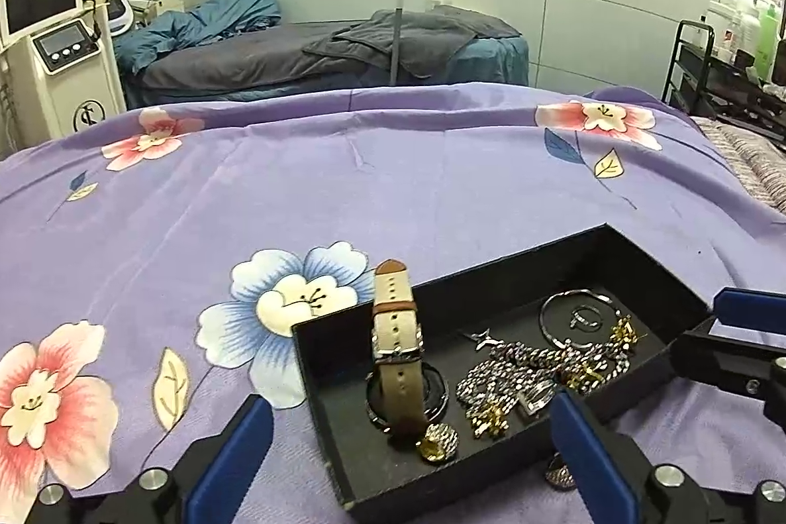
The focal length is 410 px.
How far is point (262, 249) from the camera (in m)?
0.298
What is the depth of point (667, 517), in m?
0.056
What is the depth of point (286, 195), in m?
0.354
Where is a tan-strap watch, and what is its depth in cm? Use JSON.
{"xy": [397, 342], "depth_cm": 15.7}
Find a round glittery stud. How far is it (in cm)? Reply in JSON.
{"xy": [438, 442], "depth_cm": 17.1}
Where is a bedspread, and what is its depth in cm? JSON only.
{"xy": [347, 183], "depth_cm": 36.4}
